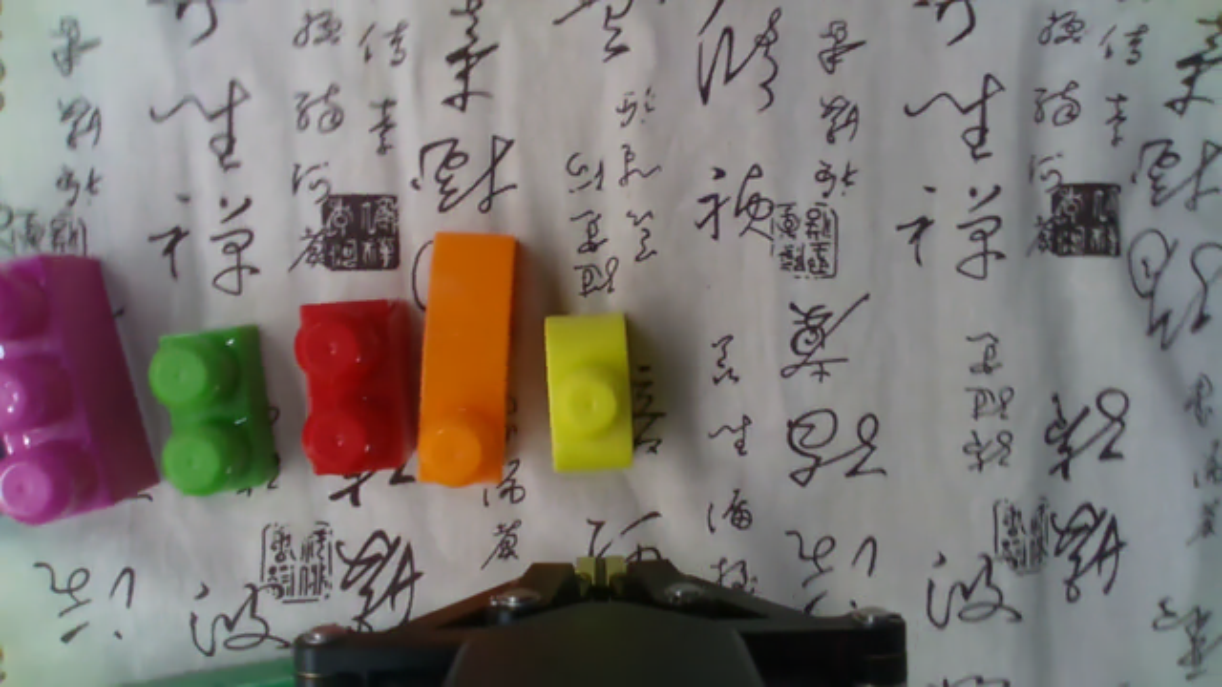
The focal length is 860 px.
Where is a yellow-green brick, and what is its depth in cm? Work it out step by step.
Pixel: (587, 336)
Opposite edges: (585, 315), (593, 469)
Size in pixels = √((593 - 585)² + (469 - 315)²) = 154 px
True size ≈ 5.8 cm
Depth = focal length · true size / size in pixels = 860 · 5.8 / 154 = 32.4 cm
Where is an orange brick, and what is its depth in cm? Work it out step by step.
Pixel: (464, 378)
Opposite edges: (459, 486), (472, 234)
Size in pixels = √((472 - 459)² + (486 - 234)²) = 252 px
True size ≈ 9.5 cm
Depth = focal length · true size / size in pixels = 860 · 9.5 / 252 = 32.4 cm
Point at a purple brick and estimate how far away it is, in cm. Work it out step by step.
Pixel: (79, 466)
Opposite edges: (79, 258), (79, 514)
Size in pixels = 514 - 258 = 256 px
True size ≈ 9.6 cm
Depth = focal length · true size / size in pixels = 860 · 9.6 / 256 = 32.2 cm
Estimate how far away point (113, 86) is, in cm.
33.6
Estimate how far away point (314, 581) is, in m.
0.348
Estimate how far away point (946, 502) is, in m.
0.364
